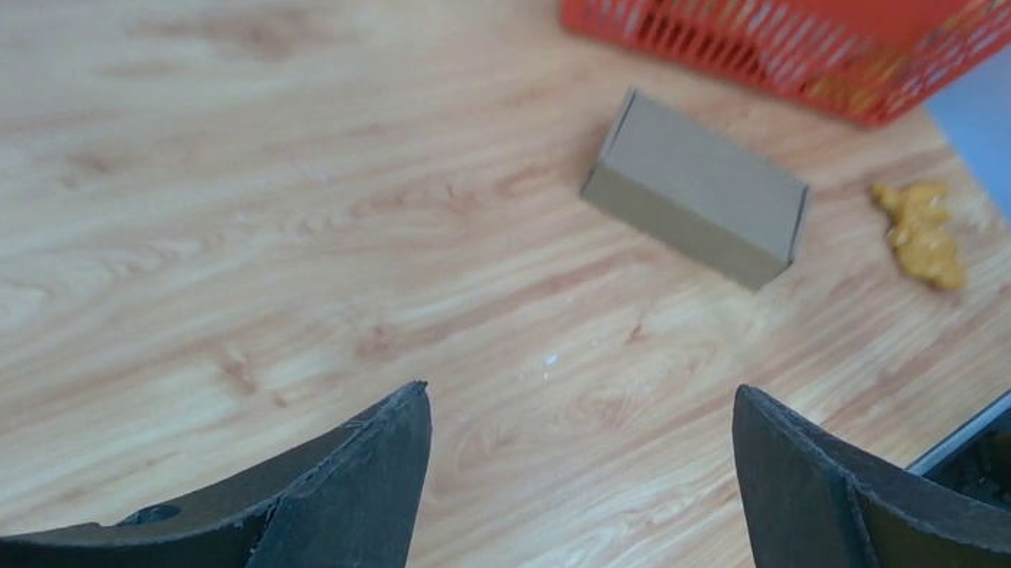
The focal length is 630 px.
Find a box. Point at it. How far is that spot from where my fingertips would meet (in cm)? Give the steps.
Where the fingertips would meet: pixel (580, 395), depth ≈ 14.9 cm
Box: pixel (700, 193), depth ≈ 50.8 cm
Forward = object depth - fingertip depth = 50.8 - 14.9 = 35.9 cm
Right of the fingertips ≈ 9.4 cm
Down from the fingertips ≈ -12.2 cm
Total distance = √(forward² + right² + down²) = √(35.9² + 9.4² + (-12.2)²) = 39.1 cm
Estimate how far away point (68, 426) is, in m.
0.357
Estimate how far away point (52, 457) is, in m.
0.349
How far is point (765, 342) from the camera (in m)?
0.537
